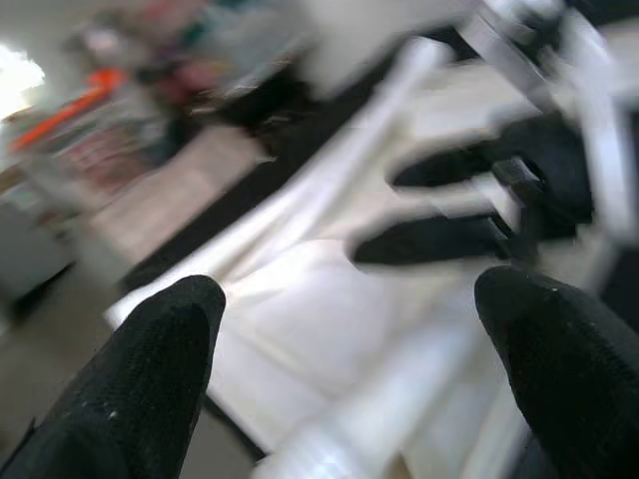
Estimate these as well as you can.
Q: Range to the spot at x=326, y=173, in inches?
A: The distance between the camera and the spot at x=326, y=173 comes out to 18.3 in.
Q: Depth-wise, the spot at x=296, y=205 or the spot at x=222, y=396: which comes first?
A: In this photo, of the spot at x=296, y=205 and the spot at x=222, y=396, the one closer to the camera is the spot at x=222, y=396.
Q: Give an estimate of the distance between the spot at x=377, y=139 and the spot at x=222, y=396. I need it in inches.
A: The distance of the spot at x=377, y=139 from the spot at x=222, y=396 is about 12.3 in.
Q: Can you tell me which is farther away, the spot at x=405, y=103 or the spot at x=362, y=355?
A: Out of the spot at x=405, y=103 and the spot at x=362, y=355, the one further from the camera is the spot at x=405, y=103.
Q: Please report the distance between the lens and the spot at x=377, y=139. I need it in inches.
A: The spot at x=377, y=139 has a depth from the camera of 18.3 in.
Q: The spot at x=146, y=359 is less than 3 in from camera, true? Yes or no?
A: Yes.
